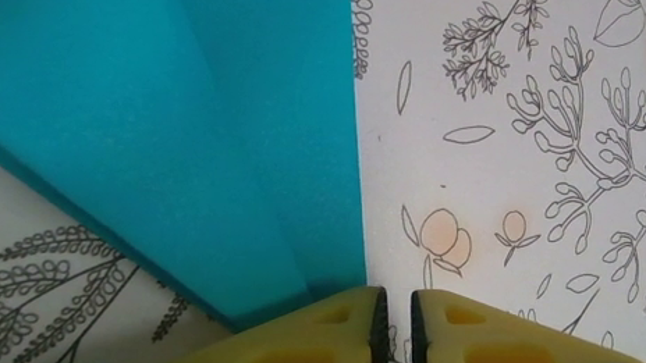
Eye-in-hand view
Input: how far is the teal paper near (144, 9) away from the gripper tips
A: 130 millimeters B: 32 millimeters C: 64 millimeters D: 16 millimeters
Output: C: 64 millimeters
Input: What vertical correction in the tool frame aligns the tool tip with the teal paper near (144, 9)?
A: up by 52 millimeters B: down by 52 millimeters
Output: A: up by 52 millimeters
